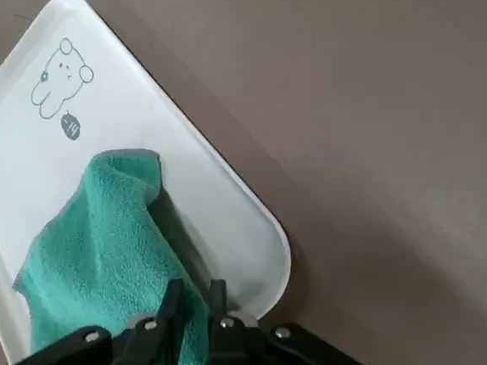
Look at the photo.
lateral/vertical alignment correction for the green cloth at pixel x=104, y=254
Give it in inches. Answer in a sentence.
Shift 2.1 inches to the left and 0.4 inches up.
Forward gap along the approach axis between gripper tips and the green cloth at pixel x=104, y=254 (inches)? Tell me briefly.
1.1 inches ahead.
